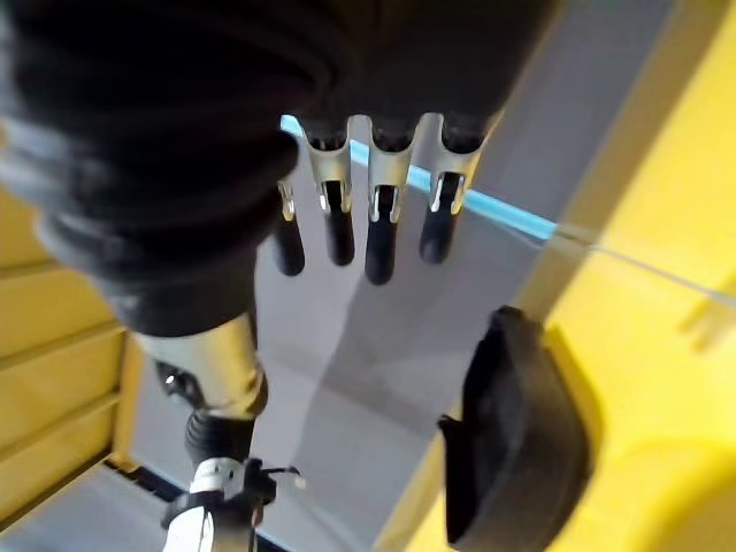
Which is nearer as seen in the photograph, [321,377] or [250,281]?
[250,281]

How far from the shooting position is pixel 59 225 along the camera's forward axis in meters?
0.10

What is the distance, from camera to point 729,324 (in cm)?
16.0

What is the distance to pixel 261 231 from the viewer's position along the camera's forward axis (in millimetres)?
116

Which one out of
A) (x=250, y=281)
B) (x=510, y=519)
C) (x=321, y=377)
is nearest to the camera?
(x=250, y=281)

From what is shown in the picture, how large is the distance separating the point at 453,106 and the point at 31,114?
0.296 ft

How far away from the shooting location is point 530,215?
739 millimetres

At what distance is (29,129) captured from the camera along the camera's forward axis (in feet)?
0.23

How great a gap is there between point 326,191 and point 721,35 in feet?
1.18

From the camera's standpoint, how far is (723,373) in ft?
0.50

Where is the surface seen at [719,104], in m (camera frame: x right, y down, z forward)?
(0.252, -0.129, 0.242)

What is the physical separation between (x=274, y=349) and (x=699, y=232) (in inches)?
36.15

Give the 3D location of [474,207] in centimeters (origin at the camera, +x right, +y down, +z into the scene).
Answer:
(26.1, -18.1, 76.5)

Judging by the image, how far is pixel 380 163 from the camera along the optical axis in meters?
0.17

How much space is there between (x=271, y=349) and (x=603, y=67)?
944mm

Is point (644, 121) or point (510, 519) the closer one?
point (510, 519)

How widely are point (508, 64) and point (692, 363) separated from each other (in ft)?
0.58

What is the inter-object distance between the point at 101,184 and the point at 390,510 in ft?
3.76

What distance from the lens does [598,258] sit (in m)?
0.33

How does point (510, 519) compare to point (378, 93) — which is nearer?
point (378, 93)

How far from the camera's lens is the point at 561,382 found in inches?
10.95

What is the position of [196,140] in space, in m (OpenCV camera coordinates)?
(-0.034, -0.034, 0.081)

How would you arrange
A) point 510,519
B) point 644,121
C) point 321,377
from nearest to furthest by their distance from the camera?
point 510,519 < point 644,121 < point 321,377
